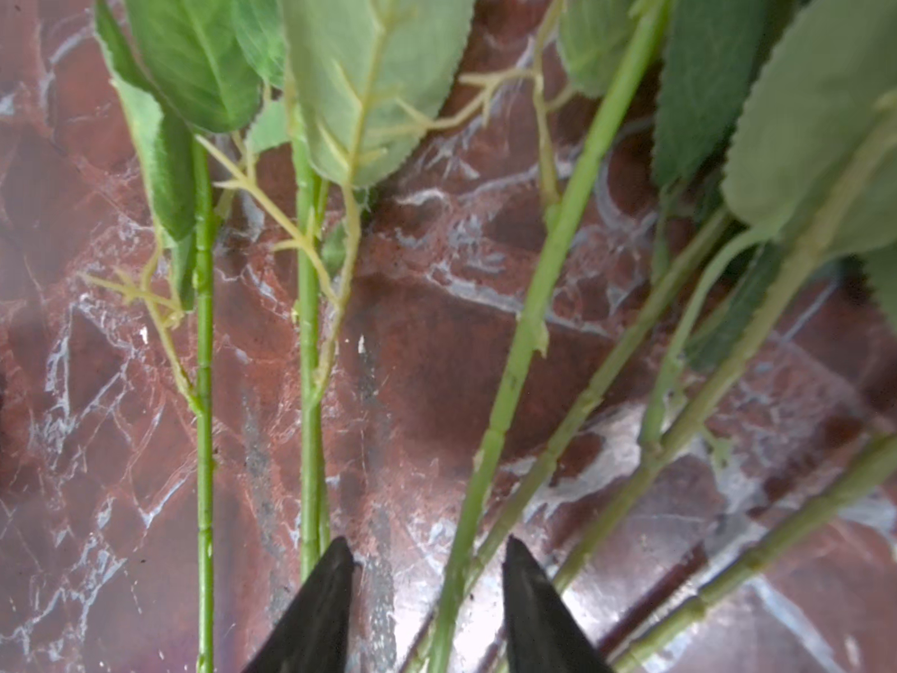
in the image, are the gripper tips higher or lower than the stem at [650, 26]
Lower
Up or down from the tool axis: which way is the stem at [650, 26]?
Up
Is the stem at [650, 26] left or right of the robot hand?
Right
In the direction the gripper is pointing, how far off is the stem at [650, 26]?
Approx. 2.4 cm
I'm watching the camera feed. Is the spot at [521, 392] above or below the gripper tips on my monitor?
Above
